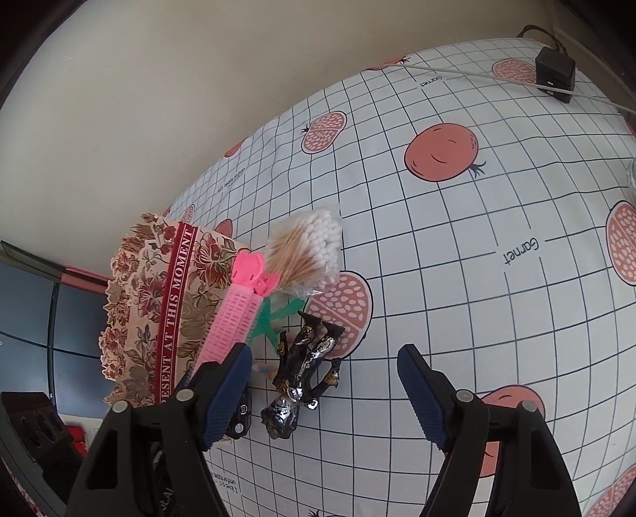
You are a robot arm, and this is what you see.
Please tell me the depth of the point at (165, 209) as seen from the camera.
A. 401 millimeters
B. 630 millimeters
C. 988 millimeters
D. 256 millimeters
B. 630 millimeters
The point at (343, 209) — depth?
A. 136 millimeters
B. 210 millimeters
B. 210 millimeters
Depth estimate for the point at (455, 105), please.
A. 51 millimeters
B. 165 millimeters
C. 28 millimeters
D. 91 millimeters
B. 165 millimeters
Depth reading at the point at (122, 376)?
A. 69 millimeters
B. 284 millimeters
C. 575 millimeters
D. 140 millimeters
D. 140 millimeters
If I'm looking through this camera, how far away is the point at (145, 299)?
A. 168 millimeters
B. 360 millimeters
A. 168 millimeters
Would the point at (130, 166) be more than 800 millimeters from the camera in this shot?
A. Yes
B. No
B. No
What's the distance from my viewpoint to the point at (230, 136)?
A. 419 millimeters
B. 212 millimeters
A. 419 millimeters
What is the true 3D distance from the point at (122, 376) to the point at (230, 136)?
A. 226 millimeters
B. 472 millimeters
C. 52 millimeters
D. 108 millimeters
B. 472 millimeters
